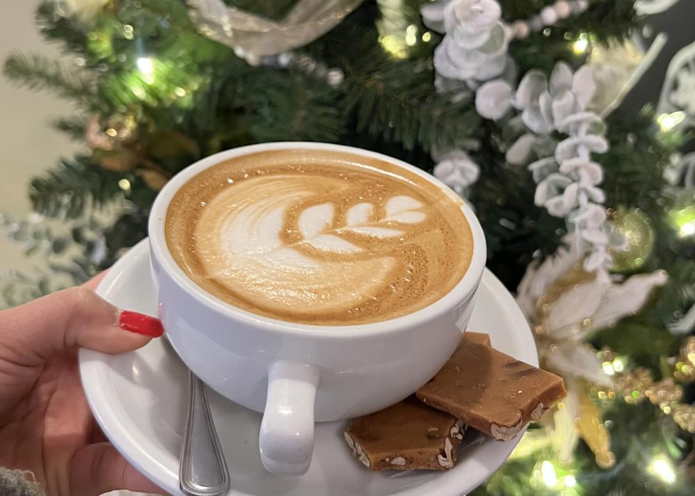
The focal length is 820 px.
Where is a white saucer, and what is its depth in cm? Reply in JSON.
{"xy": [333, 469], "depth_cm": 28.2}
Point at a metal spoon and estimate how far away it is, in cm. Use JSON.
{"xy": [201, 448], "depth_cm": 27.4}
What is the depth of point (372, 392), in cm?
27.3
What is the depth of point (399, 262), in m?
0.30
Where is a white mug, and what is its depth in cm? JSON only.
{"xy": [305, 351], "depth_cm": 25.7}
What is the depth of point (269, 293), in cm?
27.8
